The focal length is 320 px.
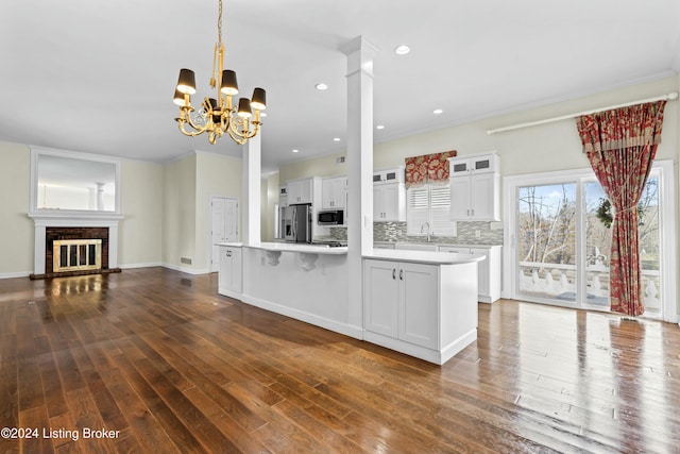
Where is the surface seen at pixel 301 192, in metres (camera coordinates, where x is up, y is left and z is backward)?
(0.86, 0.98, -8.00)

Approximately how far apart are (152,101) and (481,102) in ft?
16.4

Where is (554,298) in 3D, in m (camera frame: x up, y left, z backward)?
(-1.07, -3.22, -4.75)

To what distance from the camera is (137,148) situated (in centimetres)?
745

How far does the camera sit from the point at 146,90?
4.41 metres

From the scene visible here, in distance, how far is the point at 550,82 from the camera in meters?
4.12

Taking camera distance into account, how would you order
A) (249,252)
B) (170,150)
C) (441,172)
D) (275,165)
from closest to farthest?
1. (249,252)
2. (441,172)
3. (170,150)
4. (275,165)

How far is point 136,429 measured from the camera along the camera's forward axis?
1.84 meters

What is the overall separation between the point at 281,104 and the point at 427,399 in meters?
4.41

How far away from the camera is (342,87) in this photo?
434 centimetres

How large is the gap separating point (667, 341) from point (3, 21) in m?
7.11

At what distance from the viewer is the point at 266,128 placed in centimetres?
604

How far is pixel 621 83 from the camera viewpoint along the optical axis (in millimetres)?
4105

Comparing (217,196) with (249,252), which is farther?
(217,196)

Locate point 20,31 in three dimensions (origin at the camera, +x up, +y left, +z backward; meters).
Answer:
(1.89, 3.08, -3.05)

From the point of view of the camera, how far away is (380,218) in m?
6.42

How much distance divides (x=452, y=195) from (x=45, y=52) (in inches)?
224

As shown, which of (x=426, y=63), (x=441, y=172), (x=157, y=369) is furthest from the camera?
(x=441, y=172)

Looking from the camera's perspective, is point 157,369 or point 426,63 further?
point 426,63

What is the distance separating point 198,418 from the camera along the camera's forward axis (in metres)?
1.94

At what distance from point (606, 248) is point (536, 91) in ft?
7.86

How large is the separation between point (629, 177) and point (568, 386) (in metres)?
3.19

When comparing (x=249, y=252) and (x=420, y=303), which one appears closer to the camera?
(x=420, y=303)
